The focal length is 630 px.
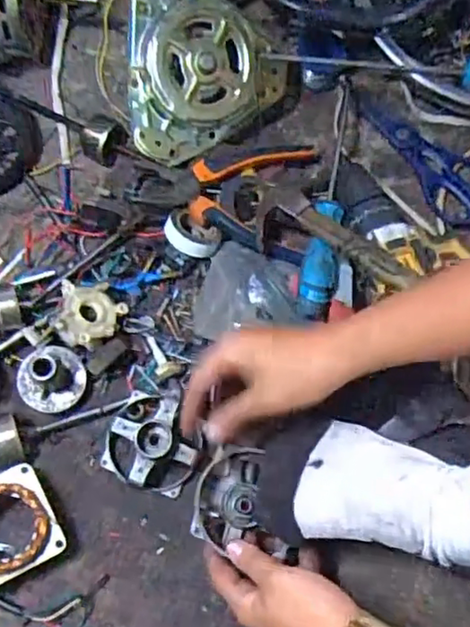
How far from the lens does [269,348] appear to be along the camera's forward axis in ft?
1.415

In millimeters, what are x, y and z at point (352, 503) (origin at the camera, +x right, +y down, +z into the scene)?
(83, 134, 439)

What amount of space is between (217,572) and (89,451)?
6.21 inches

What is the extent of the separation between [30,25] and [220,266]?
30.1 cm

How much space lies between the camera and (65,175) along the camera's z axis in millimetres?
638

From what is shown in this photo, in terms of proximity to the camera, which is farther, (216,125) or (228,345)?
(216,125)

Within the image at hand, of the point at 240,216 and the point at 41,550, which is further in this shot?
the point at 240,216

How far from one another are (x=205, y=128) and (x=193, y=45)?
0.072 meters

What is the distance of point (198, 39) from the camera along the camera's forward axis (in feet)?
1.894

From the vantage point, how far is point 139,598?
0.487 metres

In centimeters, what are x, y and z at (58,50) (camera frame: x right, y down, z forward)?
(-18.5, -27.3, 66.7)

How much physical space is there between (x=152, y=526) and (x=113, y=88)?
46.2 centimetres

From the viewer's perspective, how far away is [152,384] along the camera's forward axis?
0.552 metres

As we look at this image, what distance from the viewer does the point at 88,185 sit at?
0.635m

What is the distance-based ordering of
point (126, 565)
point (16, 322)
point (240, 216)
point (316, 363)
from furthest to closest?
point (240, 216) → point (16, 322) → point (126, 565) → point (316, 363)

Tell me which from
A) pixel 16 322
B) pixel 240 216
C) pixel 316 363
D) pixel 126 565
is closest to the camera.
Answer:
pixel 316 363

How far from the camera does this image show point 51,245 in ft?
1.987

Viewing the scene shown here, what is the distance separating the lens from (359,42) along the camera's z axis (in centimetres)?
64.4

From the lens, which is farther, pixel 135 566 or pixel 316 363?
pixel 135 566

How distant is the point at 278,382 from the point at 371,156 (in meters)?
0.340

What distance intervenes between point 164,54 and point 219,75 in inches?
2.09

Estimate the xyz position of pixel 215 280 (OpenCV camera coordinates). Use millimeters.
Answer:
(-18, -30, 591)

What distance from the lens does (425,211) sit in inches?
25.78
